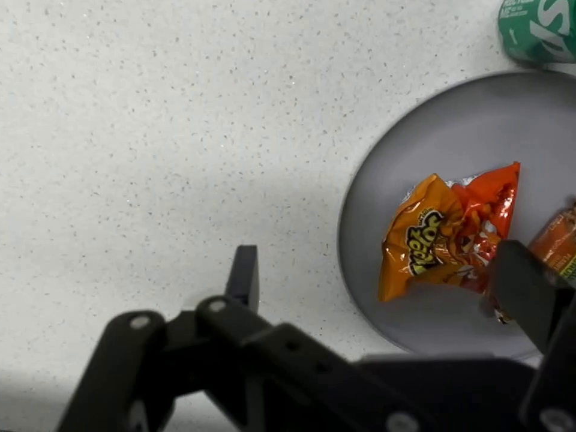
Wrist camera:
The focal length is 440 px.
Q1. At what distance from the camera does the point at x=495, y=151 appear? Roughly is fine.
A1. I'd say 35 centimeters.

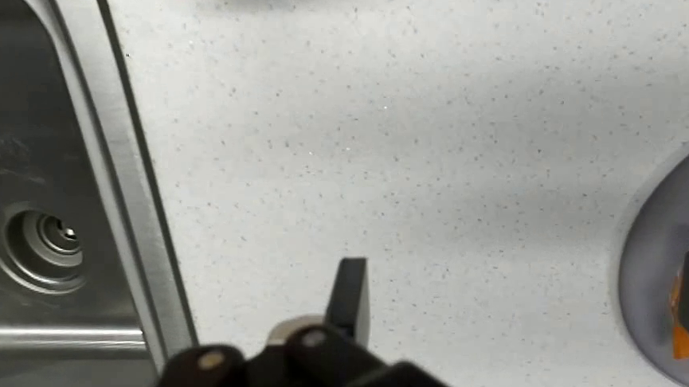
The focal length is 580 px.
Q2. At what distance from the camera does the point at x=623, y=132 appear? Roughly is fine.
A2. I'd say 38 centimeters.

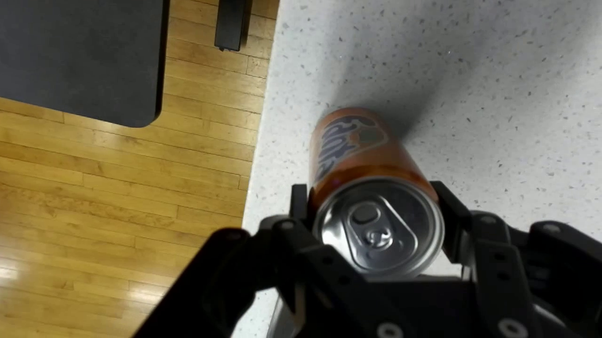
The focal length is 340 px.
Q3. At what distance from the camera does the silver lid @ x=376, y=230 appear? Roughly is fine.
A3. I'd say 14 centimeters.

